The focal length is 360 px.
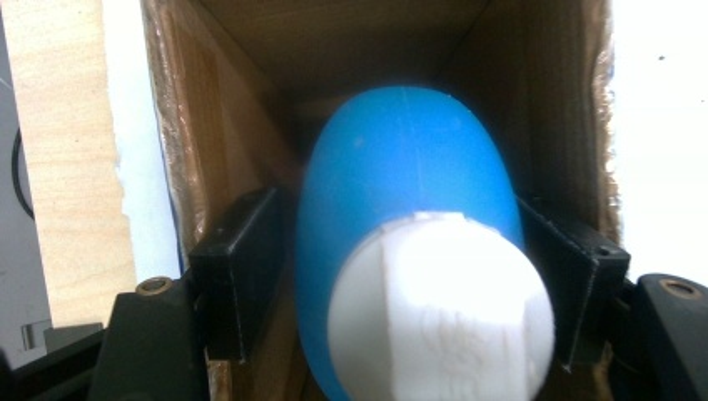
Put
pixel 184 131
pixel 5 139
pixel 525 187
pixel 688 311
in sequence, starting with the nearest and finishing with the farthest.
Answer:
pixel 688 311 < pixel 184 131 < pixel 525 187 < pixel 5 139

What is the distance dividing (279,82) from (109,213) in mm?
188

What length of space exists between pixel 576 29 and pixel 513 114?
3.4 cm

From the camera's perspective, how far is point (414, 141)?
73 millimetres

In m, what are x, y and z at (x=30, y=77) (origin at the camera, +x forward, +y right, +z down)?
(0.268, -0.241, -0.092)

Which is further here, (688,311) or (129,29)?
(129,29)

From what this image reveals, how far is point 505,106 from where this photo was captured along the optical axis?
12.0 cm

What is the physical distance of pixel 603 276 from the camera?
6.4cm

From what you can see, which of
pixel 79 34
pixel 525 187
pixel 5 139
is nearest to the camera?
pixel 525 187

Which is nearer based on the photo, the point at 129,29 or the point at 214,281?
the point at 214,281

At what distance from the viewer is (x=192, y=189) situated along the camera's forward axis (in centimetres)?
8.4

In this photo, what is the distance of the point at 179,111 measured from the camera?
84mm

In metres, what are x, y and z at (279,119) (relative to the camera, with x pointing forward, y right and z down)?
(0.178, -0.037, -0.040)

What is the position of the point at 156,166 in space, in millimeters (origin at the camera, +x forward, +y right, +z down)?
(252, -139, -24)

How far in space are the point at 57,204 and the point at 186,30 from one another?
261 millimetres

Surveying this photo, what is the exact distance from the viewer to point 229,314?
7.0 cm

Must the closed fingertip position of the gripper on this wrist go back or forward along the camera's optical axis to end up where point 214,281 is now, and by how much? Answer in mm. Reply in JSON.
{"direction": "back", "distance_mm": 45}

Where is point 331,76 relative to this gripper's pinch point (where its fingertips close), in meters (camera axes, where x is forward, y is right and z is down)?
(0.058, -0.020, -0.067)

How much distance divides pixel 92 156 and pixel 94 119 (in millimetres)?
27

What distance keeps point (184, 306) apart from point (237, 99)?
0.081 meters

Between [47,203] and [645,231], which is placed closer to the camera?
[645,231]

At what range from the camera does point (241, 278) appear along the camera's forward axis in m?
0.072

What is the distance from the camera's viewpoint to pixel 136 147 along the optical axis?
0.830 ft

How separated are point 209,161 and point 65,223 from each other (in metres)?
0.252

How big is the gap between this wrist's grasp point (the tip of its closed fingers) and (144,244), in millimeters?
213

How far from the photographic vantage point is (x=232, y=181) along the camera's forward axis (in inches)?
3.79

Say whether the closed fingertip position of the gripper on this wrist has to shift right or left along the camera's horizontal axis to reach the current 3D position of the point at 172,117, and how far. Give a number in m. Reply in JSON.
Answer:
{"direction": "left", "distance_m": 0.052}
